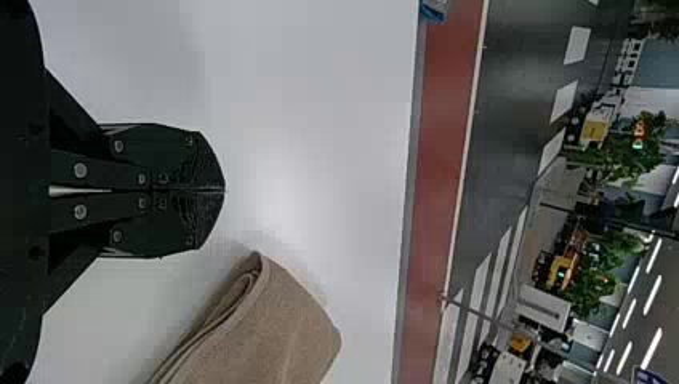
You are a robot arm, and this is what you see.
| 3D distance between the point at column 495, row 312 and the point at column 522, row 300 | 0.9 metres. |
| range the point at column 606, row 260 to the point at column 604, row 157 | 5.8 metres. |
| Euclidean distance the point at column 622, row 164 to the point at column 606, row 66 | 4.5 metres. |
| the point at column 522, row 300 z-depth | 6.8 metres. |
